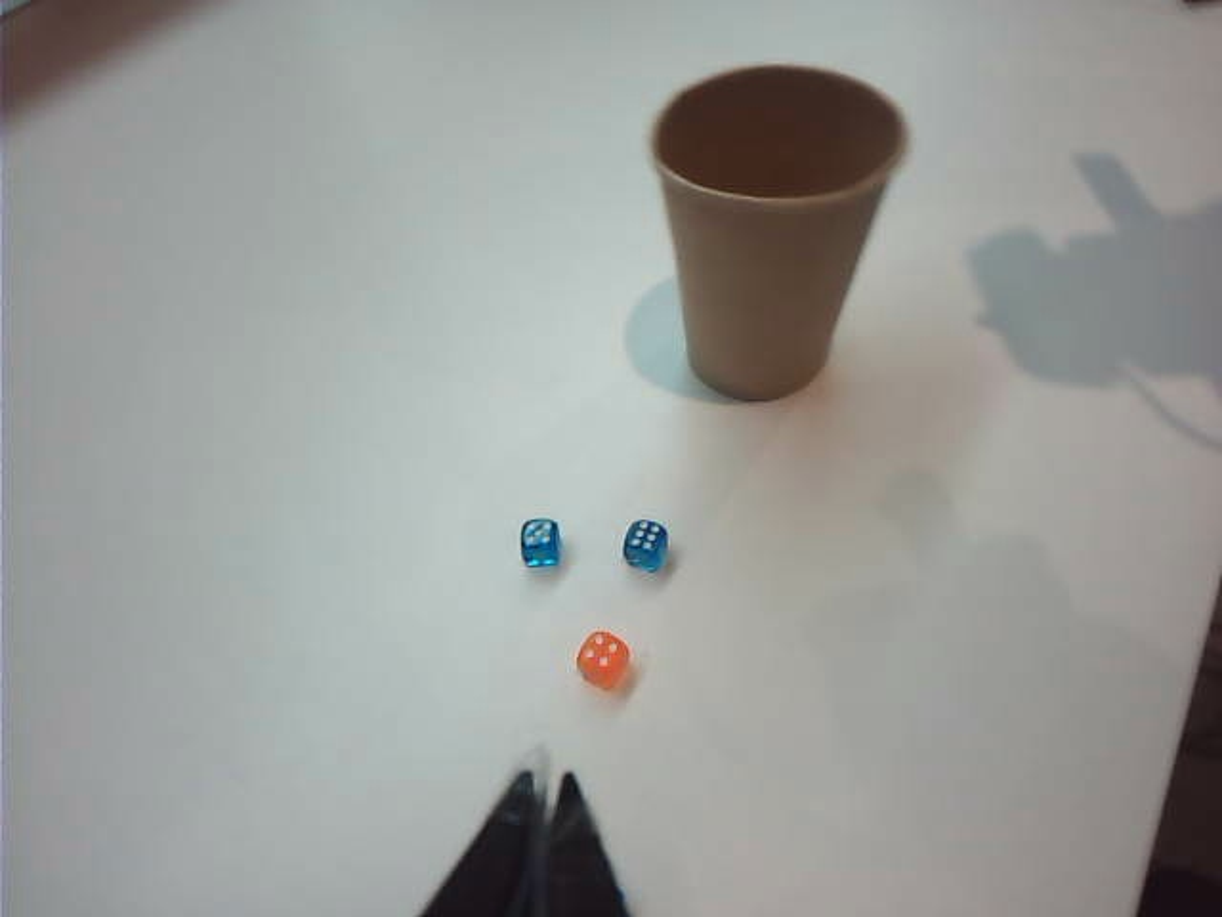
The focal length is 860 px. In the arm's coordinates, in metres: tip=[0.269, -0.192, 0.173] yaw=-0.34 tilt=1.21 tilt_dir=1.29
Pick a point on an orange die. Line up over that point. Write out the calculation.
Orange die: at (606, 661)
Going straight down, the gripper lands: below the image
Error right in the image ~ -0.017 m
Error up in the image ~ 0.083 m
Image right, in the arm's axes = (cos(yaw), sin(yaw)) = (cos(-0.34), sin(-0.34)) = (0.943, -0.333)
Image up, in the arm's axes = (-sin(yaw), cos(yaw)) = (0.333, 0.943)
Move = error right * image right + error up * image up = -0.017 * (0.943, -0.333) + 0.083 * (0.333, 0.943) = (0.012, 0.084) m
Target = tip + move = (0.269, -0.192) + (0.012, 0.084) = (0.281, -0.108) m
Distance to move = sqrt(0.012**2 + 0.084**2) = 0.085 m
Lined up before the move (within 0.02 m)? 0.085 >= 0.02, so no
